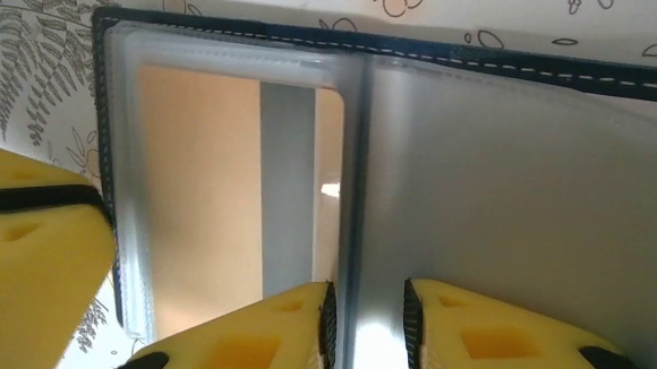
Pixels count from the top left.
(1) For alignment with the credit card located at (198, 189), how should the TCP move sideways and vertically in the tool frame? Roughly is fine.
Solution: left by 44mm / up by 10mm
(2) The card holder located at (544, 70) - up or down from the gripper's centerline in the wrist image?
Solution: up
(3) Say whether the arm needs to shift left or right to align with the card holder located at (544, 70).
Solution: right
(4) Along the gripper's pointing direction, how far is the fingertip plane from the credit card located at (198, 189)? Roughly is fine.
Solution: 28mm
